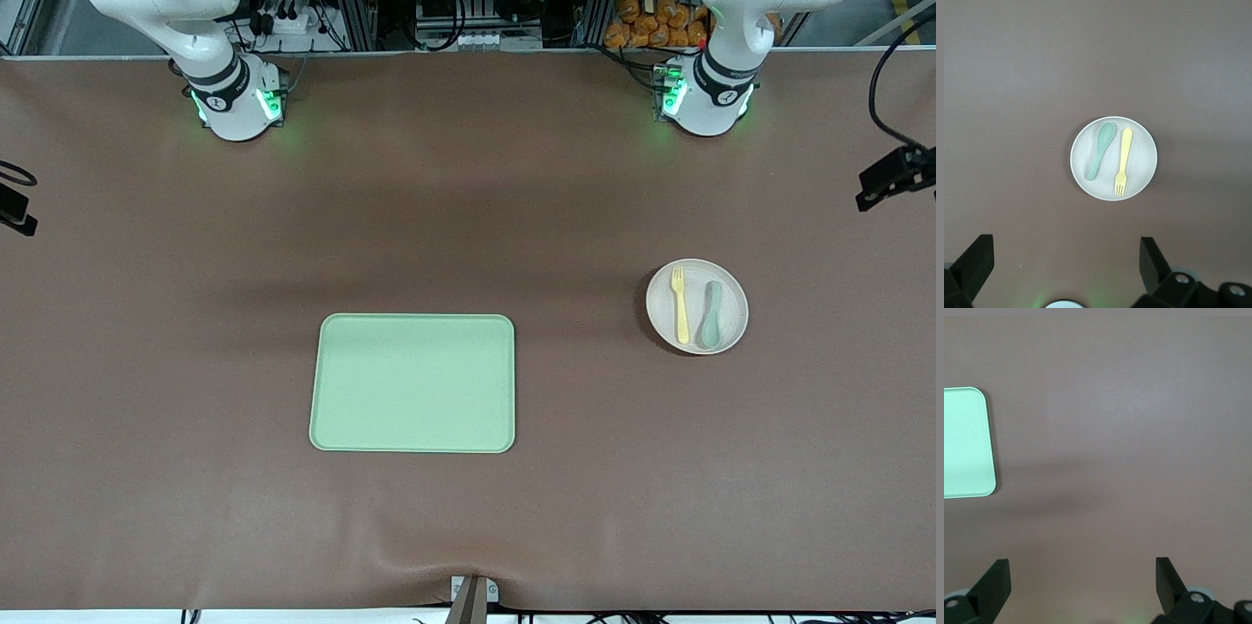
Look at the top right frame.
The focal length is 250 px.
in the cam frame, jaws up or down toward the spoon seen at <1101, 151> Up.
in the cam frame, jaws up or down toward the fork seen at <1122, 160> Up.
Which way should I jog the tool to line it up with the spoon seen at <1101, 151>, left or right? Right.
